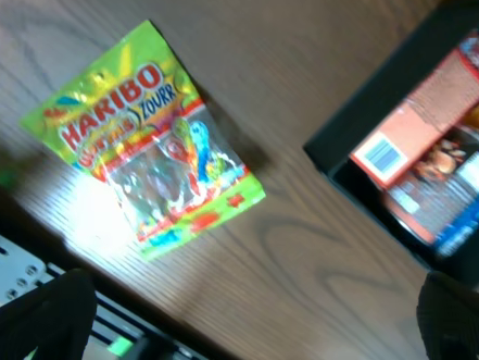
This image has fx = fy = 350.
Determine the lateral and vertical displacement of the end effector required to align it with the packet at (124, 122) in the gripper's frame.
You'd move 11.4 centimeters to the left and 3.1 centimeters down.

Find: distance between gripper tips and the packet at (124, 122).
I estimate 25.2 centimeters.

